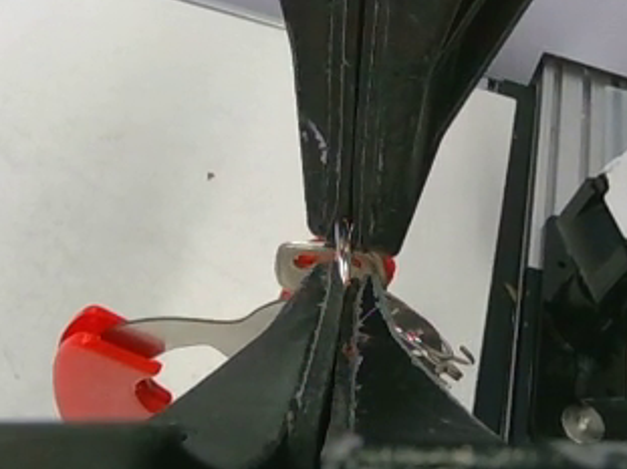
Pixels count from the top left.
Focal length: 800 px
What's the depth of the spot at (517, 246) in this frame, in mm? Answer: around 632 millimeters
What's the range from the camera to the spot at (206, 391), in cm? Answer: around 9.0 centimeters
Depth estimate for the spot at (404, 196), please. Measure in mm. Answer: around 152 millimeters
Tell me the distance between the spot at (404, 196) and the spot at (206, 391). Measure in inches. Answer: around 2.9 inches
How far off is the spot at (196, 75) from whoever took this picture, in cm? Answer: around 69.2 centimeters
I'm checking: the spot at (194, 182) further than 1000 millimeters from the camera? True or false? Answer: false
